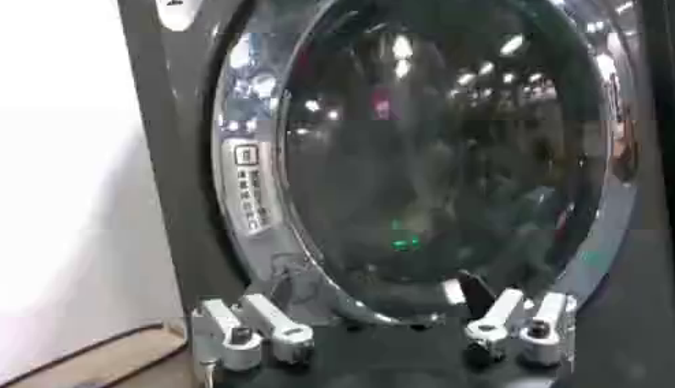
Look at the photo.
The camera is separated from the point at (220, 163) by 490mm.
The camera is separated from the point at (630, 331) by 634mm.
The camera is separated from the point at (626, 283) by 627mm.
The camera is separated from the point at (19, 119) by 1216mm.
